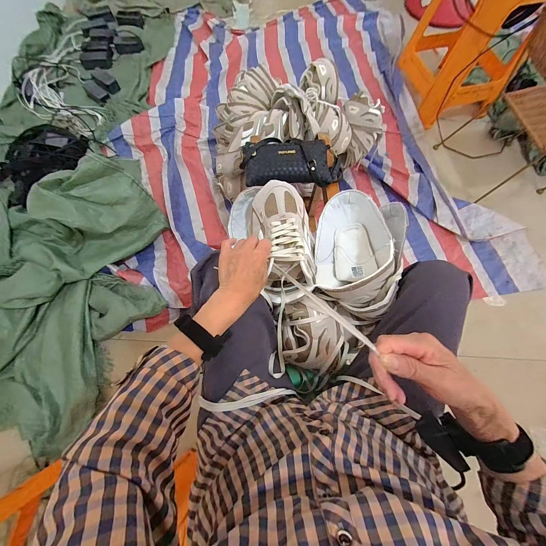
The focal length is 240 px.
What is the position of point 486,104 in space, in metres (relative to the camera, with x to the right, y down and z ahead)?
(0.923, -0.728, 1.044)

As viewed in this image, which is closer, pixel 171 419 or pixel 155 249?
pixel 171 419

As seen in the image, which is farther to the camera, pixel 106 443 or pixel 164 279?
pixel 164 279

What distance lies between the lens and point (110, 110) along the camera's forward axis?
1048 mm

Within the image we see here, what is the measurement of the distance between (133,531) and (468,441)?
0.35m

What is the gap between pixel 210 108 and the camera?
106.3cm

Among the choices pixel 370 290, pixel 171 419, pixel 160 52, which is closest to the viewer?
pixel 171 419

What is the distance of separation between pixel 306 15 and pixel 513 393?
1.95 meters

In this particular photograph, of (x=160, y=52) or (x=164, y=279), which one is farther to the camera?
(x=160, y=52)

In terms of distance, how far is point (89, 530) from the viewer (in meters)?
0.17

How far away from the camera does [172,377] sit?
267mm

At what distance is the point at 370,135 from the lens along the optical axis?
803mm

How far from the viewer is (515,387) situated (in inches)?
29.45

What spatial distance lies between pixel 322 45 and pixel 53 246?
1549 millimetres

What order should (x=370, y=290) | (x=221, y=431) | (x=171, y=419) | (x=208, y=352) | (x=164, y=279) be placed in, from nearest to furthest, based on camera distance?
(x=171, y=419)
(x=208, y=352)
(x=221, y=431)
(x=370, y=290)
(x=164, y=279)

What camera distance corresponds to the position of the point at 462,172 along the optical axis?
3.479ft

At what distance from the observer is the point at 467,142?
1070mm

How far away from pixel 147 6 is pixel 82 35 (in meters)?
0.38

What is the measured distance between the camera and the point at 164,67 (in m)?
1.17

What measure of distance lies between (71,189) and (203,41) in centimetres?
114.5

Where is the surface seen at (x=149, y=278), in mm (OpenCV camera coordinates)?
(-394, 18, 768)

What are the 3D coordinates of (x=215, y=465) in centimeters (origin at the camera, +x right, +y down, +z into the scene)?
(-8.4, 28.3, 35.4)

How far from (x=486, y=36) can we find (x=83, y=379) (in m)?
1.65
